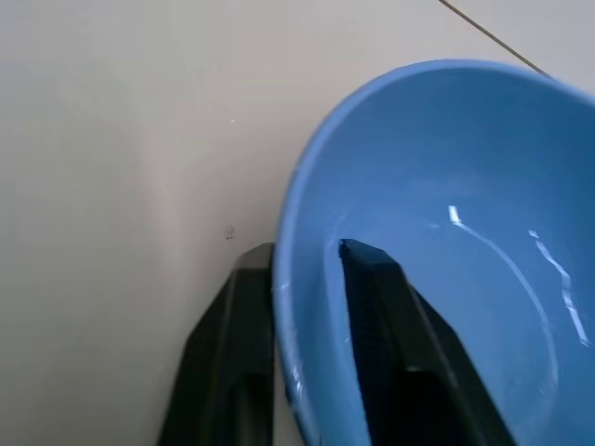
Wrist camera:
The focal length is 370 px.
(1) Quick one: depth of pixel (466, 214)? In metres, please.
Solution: Close to 0.134 m.
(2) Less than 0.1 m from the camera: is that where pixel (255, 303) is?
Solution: Yes.
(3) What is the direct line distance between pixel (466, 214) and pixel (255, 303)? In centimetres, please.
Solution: Approximately 10.1 cm.
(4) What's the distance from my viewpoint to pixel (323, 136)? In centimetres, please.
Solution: Around 7.9 cm.
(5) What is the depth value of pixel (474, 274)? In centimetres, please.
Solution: About 13.5 cm from the camera.
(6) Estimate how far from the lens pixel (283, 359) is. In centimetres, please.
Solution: The depth is 6.5 cm.
